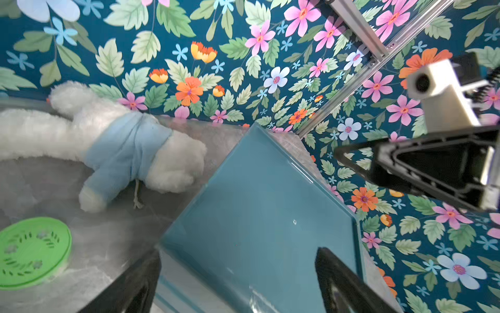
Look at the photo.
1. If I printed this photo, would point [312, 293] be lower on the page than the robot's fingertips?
yes
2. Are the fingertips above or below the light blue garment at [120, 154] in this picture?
below
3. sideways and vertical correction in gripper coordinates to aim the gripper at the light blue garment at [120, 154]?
left: 0.191 meters, then down: 0.032 meters
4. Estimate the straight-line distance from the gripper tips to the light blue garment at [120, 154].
approx. 0.269 meters
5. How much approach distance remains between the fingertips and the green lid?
approx. 0.073 meters
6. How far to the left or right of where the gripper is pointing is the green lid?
left: 0.228 meters
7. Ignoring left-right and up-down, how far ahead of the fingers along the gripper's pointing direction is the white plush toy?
approx. 0.193 meters
